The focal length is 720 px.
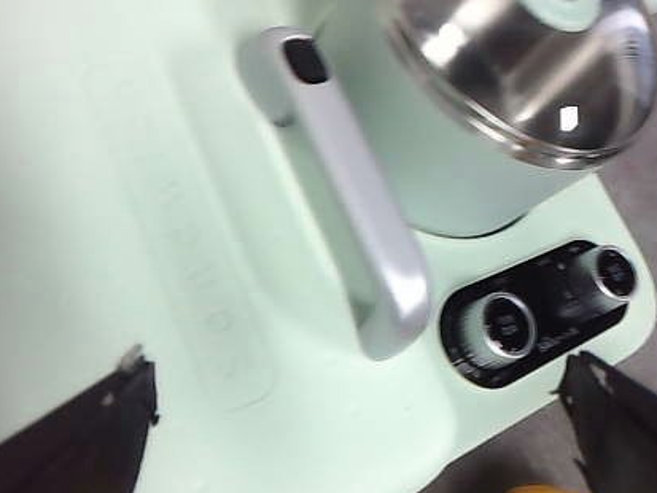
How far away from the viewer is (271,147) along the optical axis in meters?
0.308

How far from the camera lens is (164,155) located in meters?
0.289

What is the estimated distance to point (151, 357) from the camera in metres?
0.258

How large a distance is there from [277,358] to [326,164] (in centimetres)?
7.6

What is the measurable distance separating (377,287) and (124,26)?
154 mm

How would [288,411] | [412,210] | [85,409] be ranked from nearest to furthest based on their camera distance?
[85,409], [288,411], [412,210]

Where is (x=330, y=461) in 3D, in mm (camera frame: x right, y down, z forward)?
(1, 78, 269)

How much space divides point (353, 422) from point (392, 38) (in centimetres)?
15.4

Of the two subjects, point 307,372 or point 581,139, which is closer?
point 307,372

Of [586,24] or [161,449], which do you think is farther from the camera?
[586,24]

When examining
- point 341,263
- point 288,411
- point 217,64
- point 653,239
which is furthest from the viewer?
point 653,239

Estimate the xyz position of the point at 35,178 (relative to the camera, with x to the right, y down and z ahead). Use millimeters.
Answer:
(-106, -25, 267)

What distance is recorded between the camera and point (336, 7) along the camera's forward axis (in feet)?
1.136

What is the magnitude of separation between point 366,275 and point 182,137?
9.5 cm

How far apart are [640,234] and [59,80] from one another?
402mm

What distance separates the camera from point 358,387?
284 millimetres

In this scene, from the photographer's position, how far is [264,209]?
0.973 ft

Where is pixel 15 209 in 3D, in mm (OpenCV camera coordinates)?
(-110, -13, 260)

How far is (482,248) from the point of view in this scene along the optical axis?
0.377 metres

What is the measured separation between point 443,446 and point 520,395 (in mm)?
78

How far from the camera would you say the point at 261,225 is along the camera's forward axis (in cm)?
29.3

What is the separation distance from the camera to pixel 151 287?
26.8 centimetres
